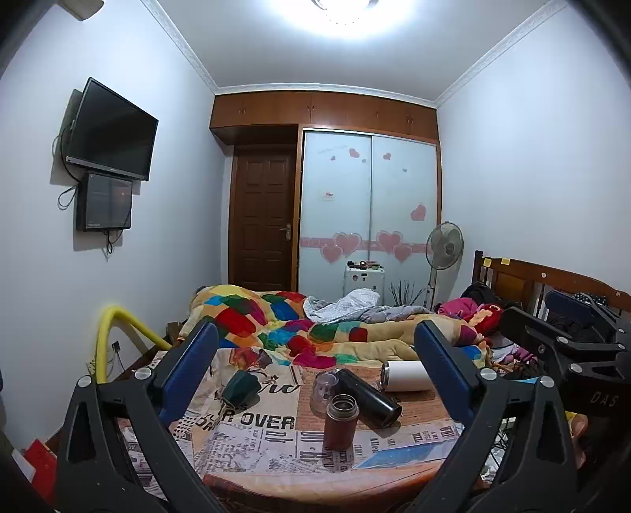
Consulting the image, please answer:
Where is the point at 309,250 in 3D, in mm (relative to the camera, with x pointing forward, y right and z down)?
(2440, -69, -36)

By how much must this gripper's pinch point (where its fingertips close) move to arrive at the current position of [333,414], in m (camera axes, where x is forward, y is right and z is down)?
(0.218, 0.029, 0.239)

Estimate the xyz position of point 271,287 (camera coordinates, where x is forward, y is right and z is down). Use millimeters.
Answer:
(3090, -590, 433)

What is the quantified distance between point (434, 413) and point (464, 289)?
179.3 cm

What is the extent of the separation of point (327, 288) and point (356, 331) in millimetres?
1438

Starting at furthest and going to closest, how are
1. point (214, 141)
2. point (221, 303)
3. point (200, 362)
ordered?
point (214, 141) > point (221, 303) > point (200, 362)

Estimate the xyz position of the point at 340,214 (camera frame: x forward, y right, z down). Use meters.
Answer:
(2.405, 0.235, -0.395)

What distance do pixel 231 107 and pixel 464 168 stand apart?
249.4 cm

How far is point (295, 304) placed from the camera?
1.327 m

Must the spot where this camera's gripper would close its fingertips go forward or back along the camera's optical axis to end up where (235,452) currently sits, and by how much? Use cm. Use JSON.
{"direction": "forward", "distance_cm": 20.5}

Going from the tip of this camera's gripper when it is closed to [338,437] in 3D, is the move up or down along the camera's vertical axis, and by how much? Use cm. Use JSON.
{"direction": "down", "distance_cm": 29.9}

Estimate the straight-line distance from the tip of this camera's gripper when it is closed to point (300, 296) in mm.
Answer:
1302

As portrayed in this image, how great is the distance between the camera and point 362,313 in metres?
1.120

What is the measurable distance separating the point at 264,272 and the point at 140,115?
2.361m

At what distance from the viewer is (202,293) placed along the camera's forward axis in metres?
1.201

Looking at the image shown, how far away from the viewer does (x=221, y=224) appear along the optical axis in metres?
2.964

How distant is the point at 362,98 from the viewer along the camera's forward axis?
7.328ft

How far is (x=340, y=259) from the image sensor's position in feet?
8.017

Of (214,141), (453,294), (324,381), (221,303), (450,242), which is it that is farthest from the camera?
(214,141)

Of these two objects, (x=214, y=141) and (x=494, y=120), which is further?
(x=214, y=141)

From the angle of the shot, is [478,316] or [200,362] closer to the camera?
[200,362]

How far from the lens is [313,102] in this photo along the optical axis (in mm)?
2237

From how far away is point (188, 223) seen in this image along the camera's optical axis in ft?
6.814

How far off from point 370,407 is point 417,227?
2263 mm

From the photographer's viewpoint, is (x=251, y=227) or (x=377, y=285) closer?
(x=377, y=285)

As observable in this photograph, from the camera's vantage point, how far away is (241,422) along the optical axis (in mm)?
425

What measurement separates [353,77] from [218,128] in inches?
61.29
